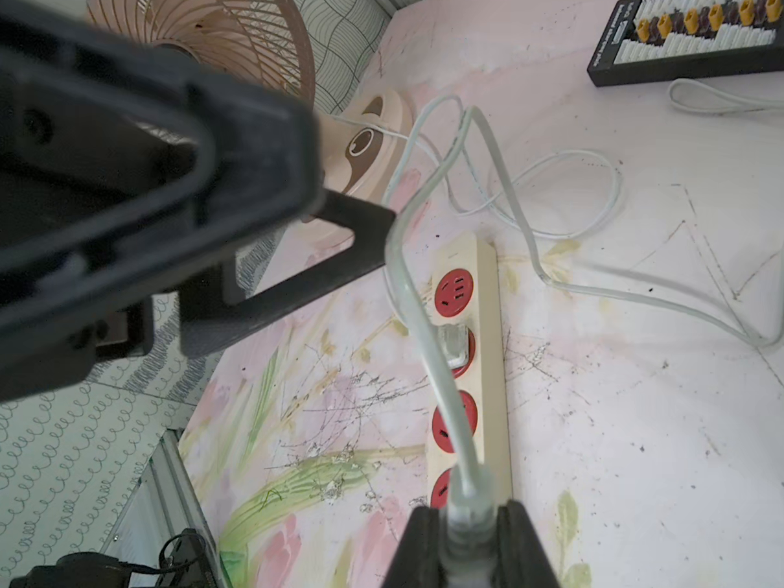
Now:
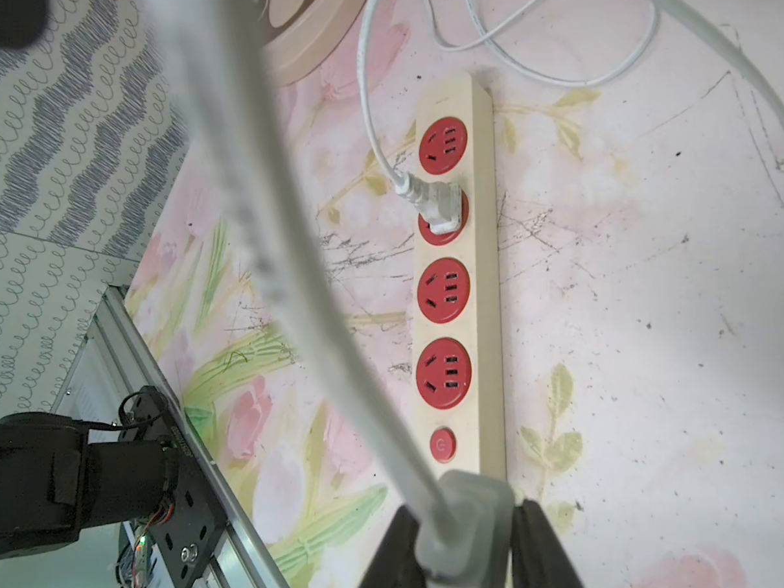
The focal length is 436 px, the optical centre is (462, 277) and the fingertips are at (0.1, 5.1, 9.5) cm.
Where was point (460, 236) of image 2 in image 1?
[468, 370]
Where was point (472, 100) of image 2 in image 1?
[477, 254]
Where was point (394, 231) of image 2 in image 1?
[416, 367]
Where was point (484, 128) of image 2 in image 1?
[489, 275]
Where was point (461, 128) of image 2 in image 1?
[468, 277]
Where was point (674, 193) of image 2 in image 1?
[651, 324]
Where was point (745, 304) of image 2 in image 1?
[725, 424]
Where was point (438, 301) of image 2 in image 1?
[450, 432]
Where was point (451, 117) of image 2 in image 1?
[460, 269]
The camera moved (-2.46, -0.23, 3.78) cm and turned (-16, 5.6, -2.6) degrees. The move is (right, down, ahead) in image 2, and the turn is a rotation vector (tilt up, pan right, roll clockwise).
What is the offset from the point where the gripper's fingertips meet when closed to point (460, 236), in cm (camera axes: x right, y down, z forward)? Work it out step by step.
In image 1: (468, 370)
Lens distortion: small
Corrected for the turn = (468, 370) rotated by (16, -5.6, 2.6) degrees = (424, 246)
Parallax in x = 424 - 460 = -36 px
Pixels from centre = 424 - 462 = -38 px
Depth = (focal length * move right - pixels from centre * move ahead) / parallax = (436 * (-2.46) - (-38) * 3.78) / (-36) = (-1072.56 - (-143.64)) / (-36) = -928.92 / (-36) = 25.8 cm
Right of the camera ~ -0.1 cm
Down from the camera ~ -2.2 cm
From the fingertips = (right, down, depth) - fingertips = (-0.1, -2.2, 25.8) - (0.1, 5.1, 9.5) = (-0.2, -7.3, 16.3) cm
Would the fingertips close on that exact spot? no
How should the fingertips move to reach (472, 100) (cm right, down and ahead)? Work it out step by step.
In image 1: (477, 254)
Lens distortion: small
Corrected for the turn = (477, 254) rotated by (16, -5.6, 2.6) degrees = (438, 126)
Parallax in x = 438 - 472 = -34 px
Pixels from centre = 438 - 462 = -24 px
Depth = (focal length * move right - pixels from centre * move ahead) / parallax = (436 * (-2.46) - (-24) * 3.78) / (-34) = (-1072.56 - (-90.72)) / (-34) = -981.84 / (-34) = 28.9 cm
Right of the camera ~ 0.7 cm
Down from the camera ~ -10.8 cm
From the fingertips = (right, down, depth) - fingertips = (0.7, -10.8, 28.9) - (0.1, 5.1, 9.5) = (0.6, -15.9, 19.4) cm
Would the fingertips close on that exact spot? no
